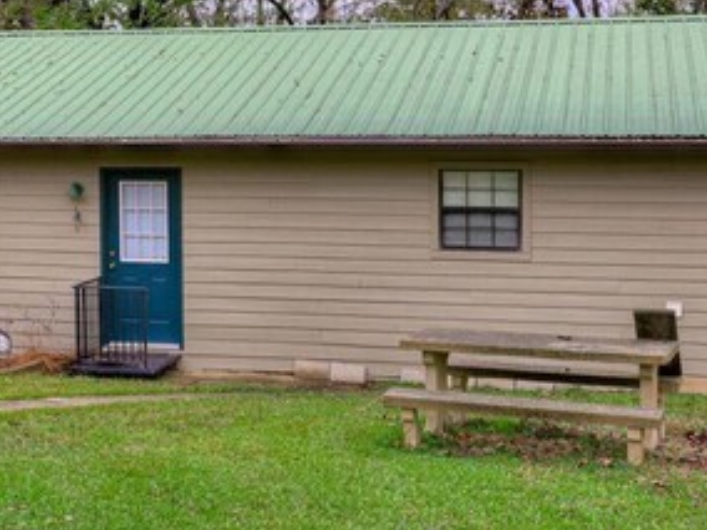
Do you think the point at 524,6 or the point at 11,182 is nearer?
the point at 11,182

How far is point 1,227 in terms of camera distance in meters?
12.5

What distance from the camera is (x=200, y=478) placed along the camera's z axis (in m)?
6.76

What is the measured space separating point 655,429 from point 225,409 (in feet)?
11.9

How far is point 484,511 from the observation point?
632cm

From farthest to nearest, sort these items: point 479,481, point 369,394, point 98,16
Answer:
1. point 98,16
2. point 369,394
3. point 479,481

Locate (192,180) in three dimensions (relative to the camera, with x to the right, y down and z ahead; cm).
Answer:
(-173, -91, 1207)

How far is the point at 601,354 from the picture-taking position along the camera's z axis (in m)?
7.64

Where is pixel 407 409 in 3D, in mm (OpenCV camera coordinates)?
(361, 992, 8060)

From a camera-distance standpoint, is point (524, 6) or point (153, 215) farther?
point (524, 6)

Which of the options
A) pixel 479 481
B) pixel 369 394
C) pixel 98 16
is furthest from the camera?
pixel 98 16

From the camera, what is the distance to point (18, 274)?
1258 cm

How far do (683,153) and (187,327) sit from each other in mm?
5385

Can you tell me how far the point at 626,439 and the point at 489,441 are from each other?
1030mm

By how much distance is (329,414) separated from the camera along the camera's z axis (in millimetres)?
9490

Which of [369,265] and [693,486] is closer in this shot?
[693,486]

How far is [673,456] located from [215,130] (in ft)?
18.8

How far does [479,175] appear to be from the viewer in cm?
1159

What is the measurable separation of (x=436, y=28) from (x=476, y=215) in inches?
125

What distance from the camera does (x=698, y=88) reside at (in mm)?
11471

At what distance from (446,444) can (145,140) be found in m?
5.03

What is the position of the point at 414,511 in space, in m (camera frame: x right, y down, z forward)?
(0.32, 1.32, 6.30)

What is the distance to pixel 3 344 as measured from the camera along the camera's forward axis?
41.4 feet
